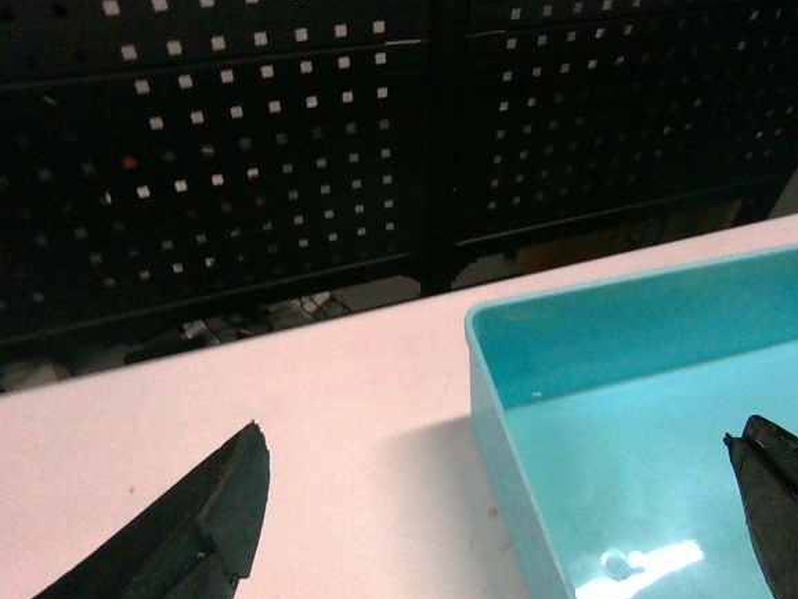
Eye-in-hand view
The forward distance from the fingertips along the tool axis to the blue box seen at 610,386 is 22.8 cm.
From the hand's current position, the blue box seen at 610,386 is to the right.
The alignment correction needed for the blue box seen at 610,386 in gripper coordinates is 9.8 cm to the right and 16.1 cm down.
